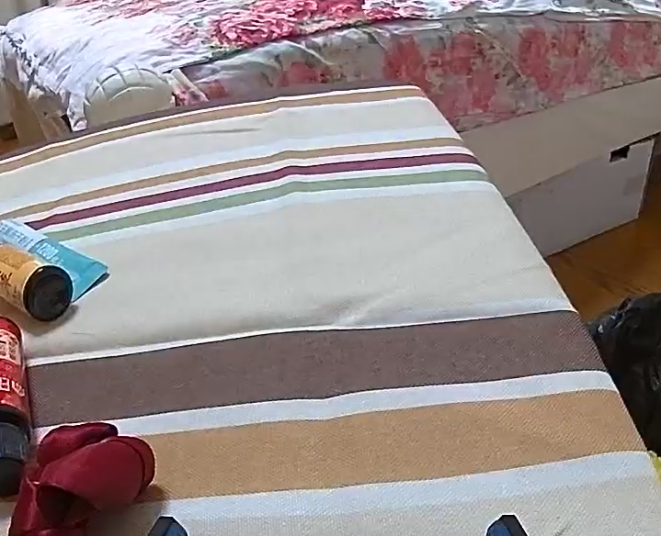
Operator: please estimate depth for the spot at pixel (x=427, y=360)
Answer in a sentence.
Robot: It's roughly 17.3cm from the lens.
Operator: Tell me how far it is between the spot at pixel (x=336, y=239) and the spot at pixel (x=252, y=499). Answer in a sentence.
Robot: It comes to 12.1cm.
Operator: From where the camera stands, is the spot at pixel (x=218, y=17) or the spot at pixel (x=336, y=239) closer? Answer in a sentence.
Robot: The spot at pixel (x=336, y=239) is nearer.
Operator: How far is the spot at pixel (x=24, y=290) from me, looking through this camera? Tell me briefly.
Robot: Somewhere near 20.1cm.
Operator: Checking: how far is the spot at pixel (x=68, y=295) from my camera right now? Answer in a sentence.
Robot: The depth is 21.7cm.
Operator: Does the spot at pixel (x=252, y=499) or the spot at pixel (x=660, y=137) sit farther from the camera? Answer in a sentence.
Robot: The spot at pixel (x=660, y=137) is further away.
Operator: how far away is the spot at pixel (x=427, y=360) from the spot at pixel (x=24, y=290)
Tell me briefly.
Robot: Around 15.5cm, point to point.
